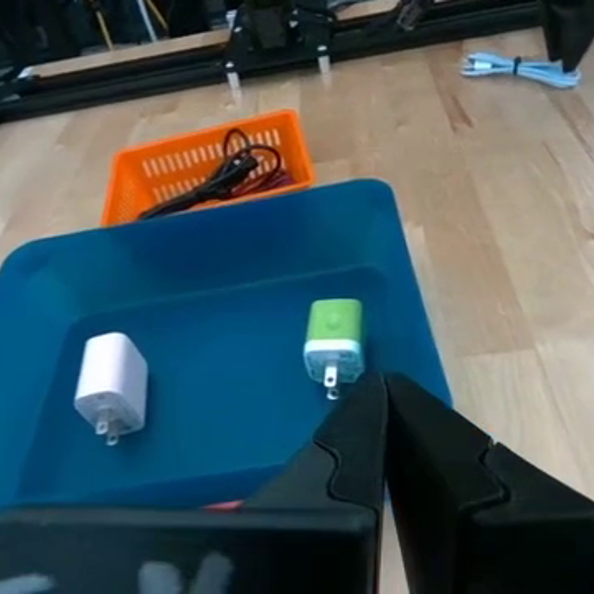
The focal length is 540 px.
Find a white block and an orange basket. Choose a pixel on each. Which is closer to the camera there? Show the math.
White block: at (109, 378), depth ≈ 29.1 cm
Orange basket: at (139, 165), depth ≈ 45.0 cm
Compare the depths: 29.1 < 45.0
Closer: white block
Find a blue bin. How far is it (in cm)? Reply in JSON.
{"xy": [197, 248], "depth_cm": 36.2}
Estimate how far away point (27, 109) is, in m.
0.66
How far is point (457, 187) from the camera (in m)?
0.42
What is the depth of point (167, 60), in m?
0.68
